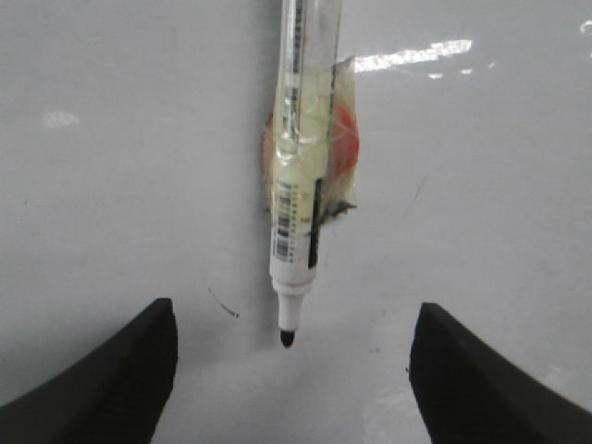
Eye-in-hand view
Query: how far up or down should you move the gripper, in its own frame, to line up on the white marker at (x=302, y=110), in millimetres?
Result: up: 52
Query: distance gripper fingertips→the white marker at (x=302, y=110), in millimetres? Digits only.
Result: 58
